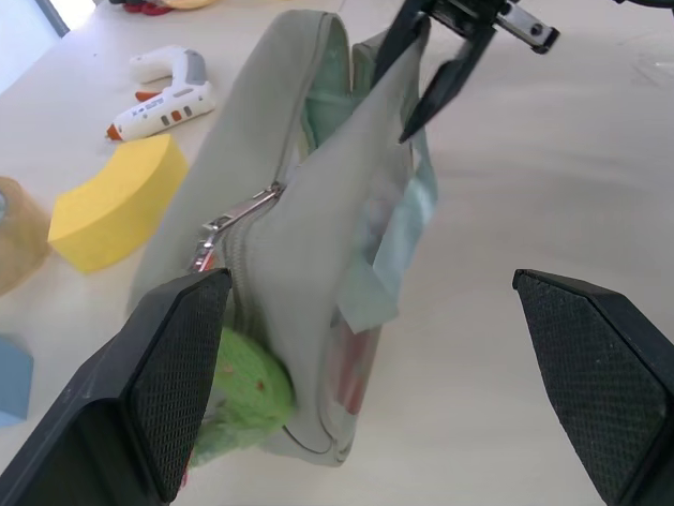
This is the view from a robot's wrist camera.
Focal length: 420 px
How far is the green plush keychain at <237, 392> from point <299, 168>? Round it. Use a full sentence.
The actual distance between the green plush keychain at <237, 392> and point <299, 168> is close to 9 centimetres.
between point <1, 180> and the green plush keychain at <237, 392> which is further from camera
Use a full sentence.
In this photo, of point <1, 180> and the green plush keychain at <237, 392>, the more distant one is point <1, 180>.
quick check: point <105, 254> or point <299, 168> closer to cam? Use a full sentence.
Of point <105, 254> and point <299, 168>, the lower depth value goes to point <299, 168>.
